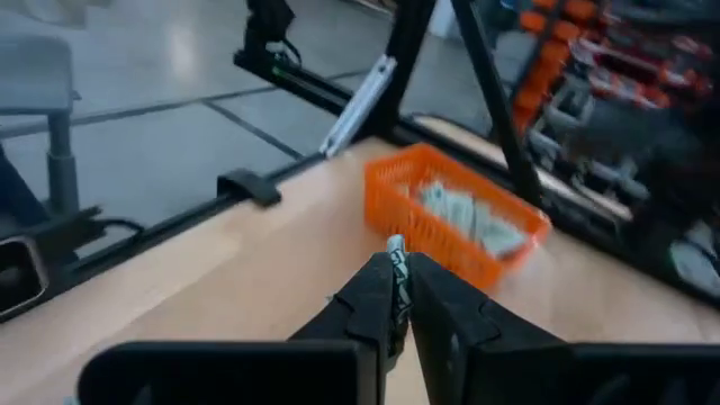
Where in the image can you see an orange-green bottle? I'd need a view that shows the orange-green bottle, and this one doesn't.
Where in the image do you see the basket, and how far from the camera (in inches)? (450, 226), 11.3 inches
Estimate how far from the lens point (324, 88) is. Point (324, 88) sits about 22.6 inches away.
